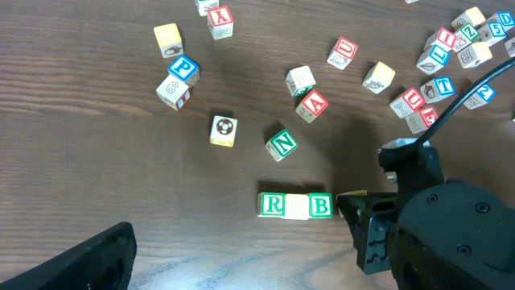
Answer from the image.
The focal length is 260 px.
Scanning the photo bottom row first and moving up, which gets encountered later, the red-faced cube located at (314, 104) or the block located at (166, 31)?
the block
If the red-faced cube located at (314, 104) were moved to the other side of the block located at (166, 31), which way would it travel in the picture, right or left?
left
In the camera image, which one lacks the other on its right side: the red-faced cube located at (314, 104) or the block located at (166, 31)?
the red-faced cube
